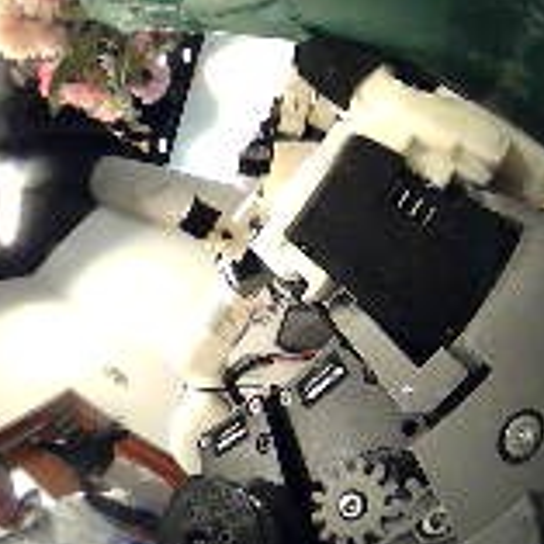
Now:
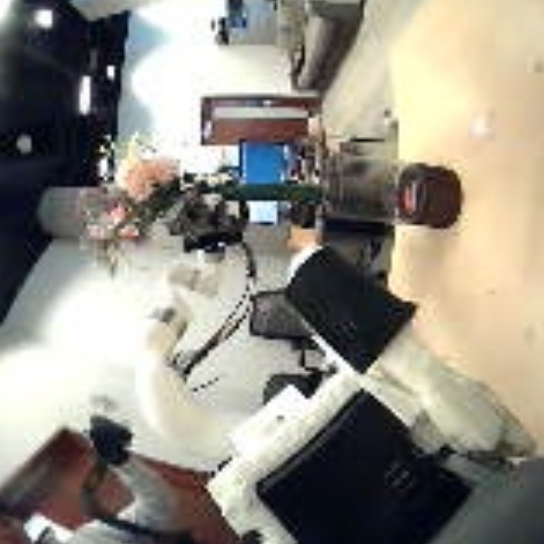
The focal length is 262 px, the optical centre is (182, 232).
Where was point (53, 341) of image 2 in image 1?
[79, 303]
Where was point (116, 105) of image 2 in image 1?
[186, 90]
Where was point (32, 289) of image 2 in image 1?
[69, 249]
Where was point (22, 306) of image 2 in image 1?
[56, 263]
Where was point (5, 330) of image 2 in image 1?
[33, 282]
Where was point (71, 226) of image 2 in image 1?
[120, 197]
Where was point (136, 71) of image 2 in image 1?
[213, 57]
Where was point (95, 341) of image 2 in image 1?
[120, 313]
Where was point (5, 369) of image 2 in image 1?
[25, 319]
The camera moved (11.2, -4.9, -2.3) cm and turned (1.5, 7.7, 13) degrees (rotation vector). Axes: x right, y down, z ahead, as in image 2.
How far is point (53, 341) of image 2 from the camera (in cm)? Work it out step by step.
Match in image 1: (79, 303)
Lens distortion: too large to triangulate
Estimated depth ≈ 222.0 cm
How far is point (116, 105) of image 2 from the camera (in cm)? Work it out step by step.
Match in image 1: (186, 90)
Lens distortion: too large to triangulate
Estimated depth ≈ 460.6 cm
